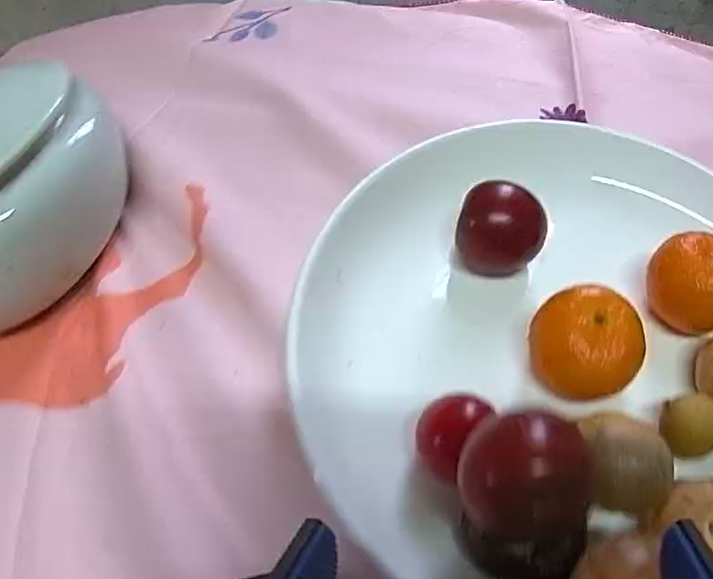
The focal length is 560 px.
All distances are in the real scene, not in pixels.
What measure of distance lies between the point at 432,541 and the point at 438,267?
4.67 inches

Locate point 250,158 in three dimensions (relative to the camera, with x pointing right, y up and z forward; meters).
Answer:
(-0.057, 0.068, 0.284)

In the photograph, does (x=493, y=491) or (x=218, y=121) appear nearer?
(x=493, y=491)

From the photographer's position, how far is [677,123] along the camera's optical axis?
1.005ft

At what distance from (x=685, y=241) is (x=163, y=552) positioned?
0.241 meters

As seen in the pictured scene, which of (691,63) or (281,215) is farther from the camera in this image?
(691,63)

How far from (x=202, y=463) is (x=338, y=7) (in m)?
0.334

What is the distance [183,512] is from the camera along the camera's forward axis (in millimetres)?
187

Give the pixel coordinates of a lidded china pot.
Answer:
(5,222)

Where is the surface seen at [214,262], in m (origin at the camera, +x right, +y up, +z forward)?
(-0.065, 0.014, 0.252)

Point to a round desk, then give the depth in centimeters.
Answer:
(277, 101), 30.4 centimeters

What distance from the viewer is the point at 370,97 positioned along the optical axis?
309 millimetres

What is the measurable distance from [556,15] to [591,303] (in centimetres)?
28.2

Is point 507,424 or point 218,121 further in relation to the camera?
point 218,121

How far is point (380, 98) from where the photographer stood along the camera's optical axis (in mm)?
309

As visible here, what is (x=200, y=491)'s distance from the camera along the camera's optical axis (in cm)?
19.2

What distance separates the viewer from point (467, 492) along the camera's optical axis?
0.471 ft

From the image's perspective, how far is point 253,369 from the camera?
0.221m

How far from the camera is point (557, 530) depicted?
13.2 cm
